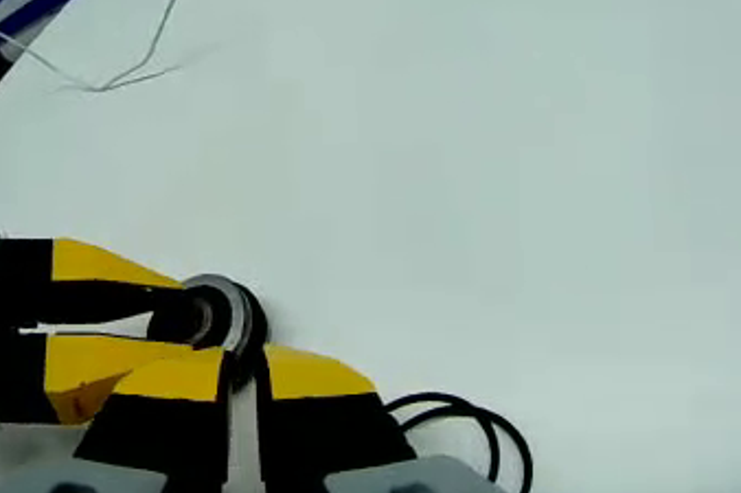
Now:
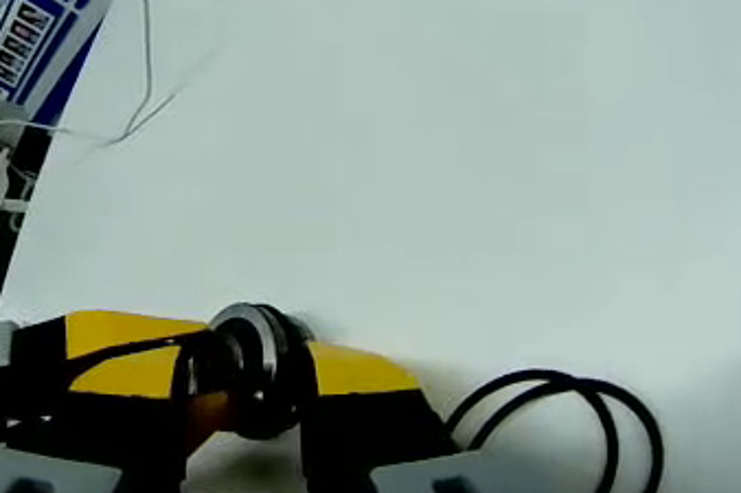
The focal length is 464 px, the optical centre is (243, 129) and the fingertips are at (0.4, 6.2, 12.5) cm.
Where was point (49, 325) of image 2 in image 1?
[34, 243]
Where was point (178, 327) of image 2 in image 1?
[154, 278]
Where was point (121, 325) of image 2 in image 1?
[107, 263]
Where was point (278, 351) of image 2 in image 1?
[245, 326]
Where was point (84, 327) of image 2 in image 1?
[71, 255]
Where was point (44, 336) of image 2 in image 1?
[28, 252]
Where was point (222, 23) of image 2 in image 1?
[241, 24]
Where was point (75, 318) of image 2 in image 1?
[63, 245]
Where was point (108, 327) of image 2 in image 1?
[95, 262]
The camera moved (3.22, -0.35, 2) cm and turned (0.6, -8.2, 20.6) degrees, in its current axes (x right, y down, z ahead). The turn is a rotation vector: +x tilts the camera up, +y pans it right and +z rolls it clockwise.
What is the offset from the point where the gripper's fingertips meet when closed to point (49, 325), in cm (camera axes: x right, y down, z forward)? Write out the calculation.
Same point in image 1: (34, 243)
Lens distortion: too large to triangulate
Depth ~ 13.5 cm
Right of the camera ~ -6.4 cm
Down from the camera ~ 6.5 cm
From the fingertips = (right, down, depth) - fingertips = (-6.4, 6.5, 13.5) - (0.4, 6.2, 12.5) = (-6.8, 0.3, 1.0) cm
Between the fingers? no
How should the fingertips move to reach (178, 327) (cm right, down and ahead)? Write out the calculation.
Same point in image 1: (154, 278)
Lens distortion: noticeable, but triangulation still works here
With the camera's turn undone = (154, 278) rotated by (-0.6, 8.2, -20.6) degrees = (278, 292)
Parallax in x = 278 - 178 = 100 px
Pixels from centre = 278 - 243 = 35 px
Depth = (focal length * move right - pixels from centre * move ahead) / parallax = (464 * 3.22 - 35 * 2) / 100 = (1494.08 - 70) / 100 = 1424.08 / 100 = 14.2 cm
Right of the camera ~ -2.1 cm
Down from the camera ~ 6.5 cm
From the fingertips = (right, down, depth) - fingertips = (-2.1, 6.5, 14.2) - (0.4, 6.2, 12.5) = (-2.5, 0.3, 1.7) cm
Between the fingers? no
